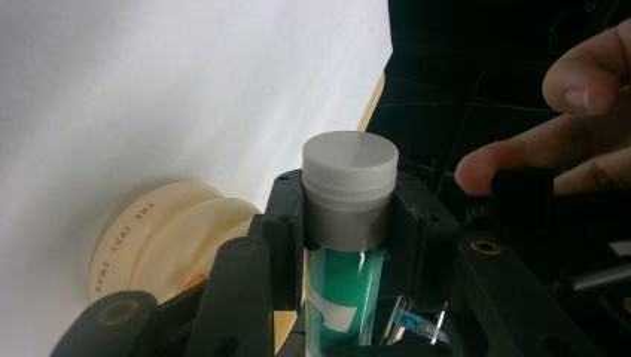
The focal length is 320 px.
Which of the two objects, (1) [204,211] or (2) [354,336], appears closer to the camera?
(2) [354,336]

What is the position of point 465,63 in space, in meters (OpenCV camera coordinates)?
(0.585, -0.447, 1.254)

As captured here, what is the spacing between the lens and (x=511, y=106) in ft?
4.04

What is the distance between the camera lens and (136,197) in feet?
0.64

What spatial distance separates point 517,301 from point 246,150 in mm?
243

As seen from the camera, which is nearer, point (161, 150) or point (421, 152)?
point (161, 150)

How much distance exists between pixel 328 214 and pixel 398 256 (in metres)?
0.02

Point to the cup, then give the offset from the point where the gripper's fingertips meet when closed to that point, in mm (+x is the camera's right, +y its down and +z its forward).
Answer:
(161,238), offset (-87, 24, 52)

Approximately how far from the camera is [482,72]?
1235 mm

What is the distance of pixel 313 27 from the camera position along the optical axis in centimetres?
30.5

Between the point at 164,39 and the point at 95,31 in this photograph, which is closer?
the point at 95,31

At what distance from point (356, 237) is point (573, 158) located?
93 millimetres

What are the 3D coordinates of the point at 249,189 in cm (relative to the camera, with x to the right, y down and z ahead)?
(-6.0, 1.1, 29.8)

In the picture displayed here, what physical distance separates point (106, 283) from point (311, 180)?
0.473ft

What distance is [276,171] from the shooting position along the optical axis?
1.076 ft

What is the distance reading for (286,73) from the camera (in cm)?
29.0

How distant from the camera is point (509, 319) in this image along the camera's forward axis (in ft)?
0.17

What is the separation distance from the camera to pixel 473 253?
0.222ft
